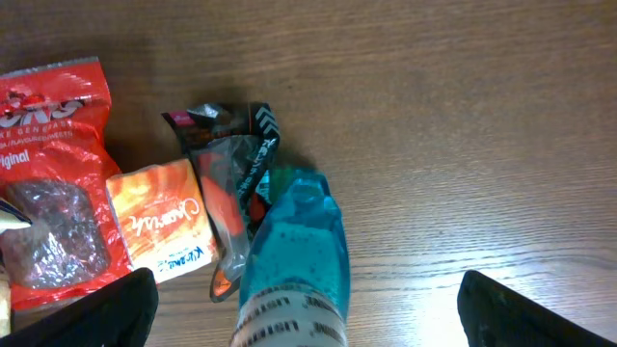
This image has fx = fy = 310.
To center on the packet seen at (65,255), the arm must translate left.
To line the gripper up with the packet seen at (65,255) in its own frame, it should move 15.9 centimetres left and 6.3 centimetres down.
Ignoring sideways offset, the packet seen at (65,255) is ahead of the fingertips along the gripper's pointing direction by 8.9 centimetres.
